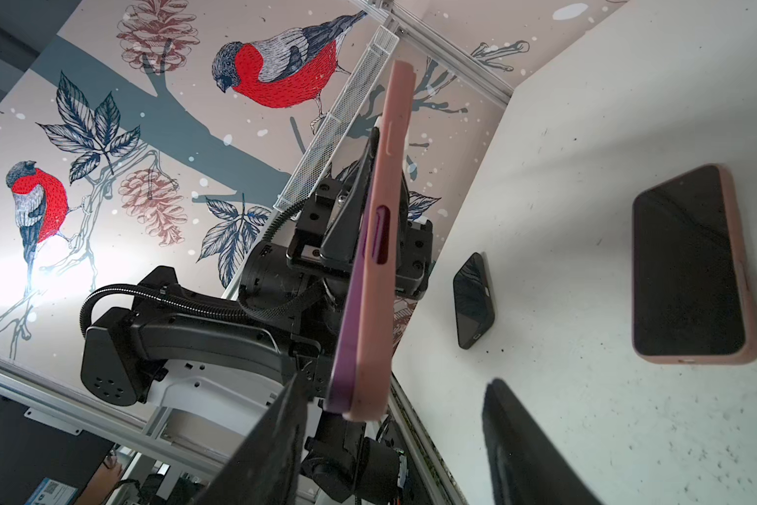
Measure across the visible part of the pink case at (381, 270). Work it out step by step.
True size ≈ 14.0 cm
Edges: (365, 420), (404, 61)
Apparent size = √((404 − 365)² + (420 − 61)²) = 361 px
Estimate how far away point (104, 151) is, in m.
0.698
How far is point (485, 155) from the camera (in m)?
0.807
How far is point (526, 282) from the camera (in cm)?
43.1
